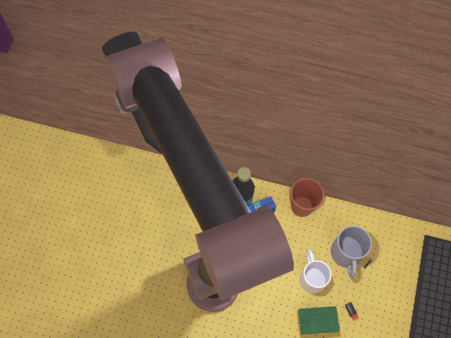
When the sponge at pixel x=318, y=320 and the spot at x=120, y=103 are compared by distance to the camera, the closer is the spot at x=120, y=103.
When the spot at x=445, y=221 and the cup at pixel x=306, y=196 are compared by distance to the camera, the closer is the cup at pixel x=306, y=196.
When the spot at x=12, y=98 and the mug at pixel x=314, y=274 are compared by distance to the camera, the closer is the mug at pixel x=314, y=274.
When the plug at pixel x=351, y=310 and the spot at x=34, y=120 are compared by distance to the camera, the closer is the plug at pixel x=351, y=310.
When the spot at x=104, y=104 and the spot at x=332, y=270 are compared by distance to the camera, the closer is the spot at x=332, y=270.
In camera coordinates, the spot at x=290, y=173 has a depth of 2.6 metres.
